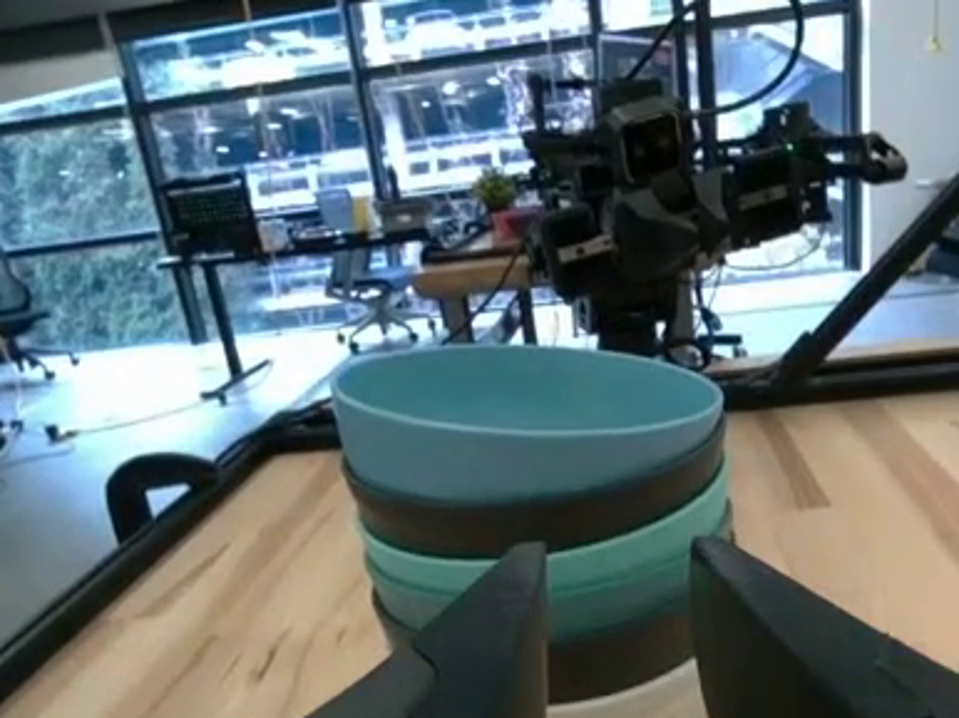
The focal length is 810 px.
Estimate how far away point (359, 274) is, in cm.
501.8
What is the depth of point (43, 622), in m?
0.499
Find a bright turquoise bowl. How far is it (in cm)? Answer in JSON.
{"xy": [557, 443], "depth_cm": 24.6}
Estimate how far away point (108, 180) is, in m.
4.786
